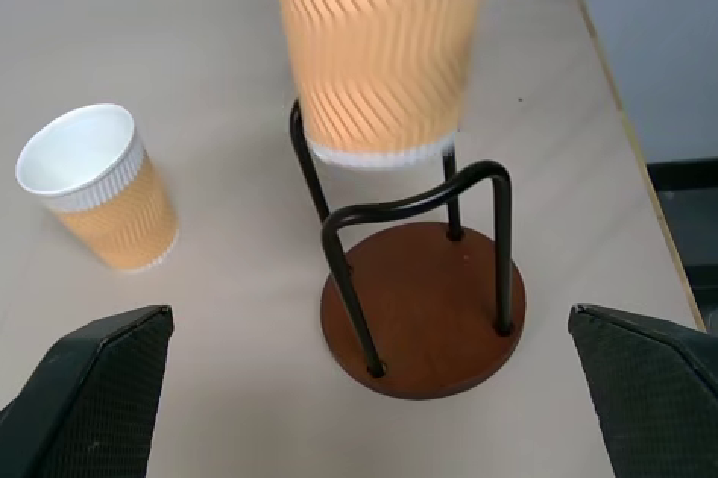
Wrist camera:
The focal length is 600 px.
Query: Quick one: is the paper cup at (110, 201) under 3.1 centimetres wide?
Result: no
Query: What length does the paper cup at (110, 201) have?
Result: about 10.1 centimetres
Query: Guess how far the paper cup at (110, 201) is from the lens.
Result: about 32.8 centimetres
